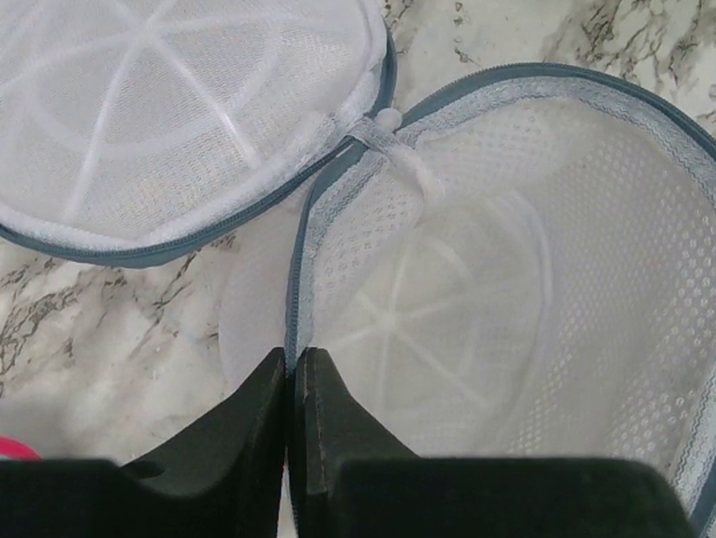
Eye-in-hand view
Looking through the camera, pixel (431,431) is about 254 mm away.
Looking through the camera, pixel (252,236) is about 258 mm away.
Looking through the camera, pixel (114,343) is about 240 mm away.
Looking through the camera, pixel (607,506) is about 32 mm away.
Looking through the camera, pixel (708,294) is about 170 mm away.
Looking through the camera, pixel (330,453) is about 79 mm away.
